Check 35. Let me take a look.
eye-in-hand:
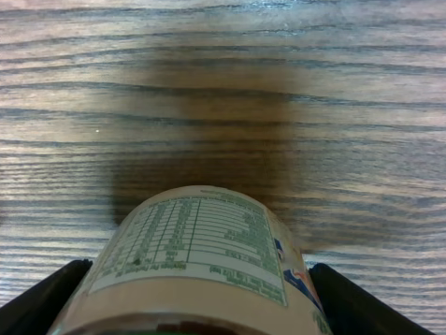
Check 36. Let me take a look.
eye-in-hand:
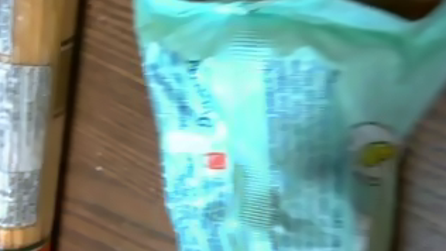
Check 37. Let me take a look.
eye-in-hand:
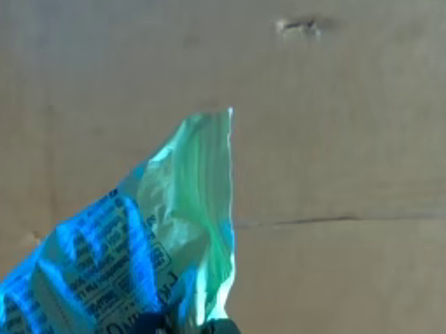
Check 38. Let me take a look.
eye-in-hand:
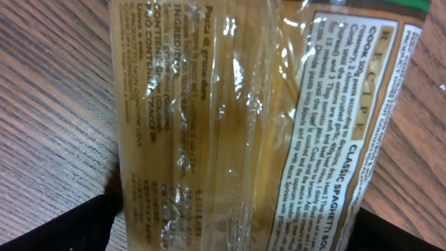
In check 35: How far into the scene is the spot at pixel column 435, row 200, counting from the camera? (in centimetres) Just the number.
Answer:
10.1
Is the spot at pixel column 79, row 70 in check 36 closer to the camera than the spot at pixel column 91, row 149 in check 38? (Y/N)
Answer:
N.
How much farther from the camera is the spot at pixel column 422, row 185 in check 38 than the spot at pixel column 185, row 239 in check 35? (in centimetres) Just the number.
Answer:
2.6
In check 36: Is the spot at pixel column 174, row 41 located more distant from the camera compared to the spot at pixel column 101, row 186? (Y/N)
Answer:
N.
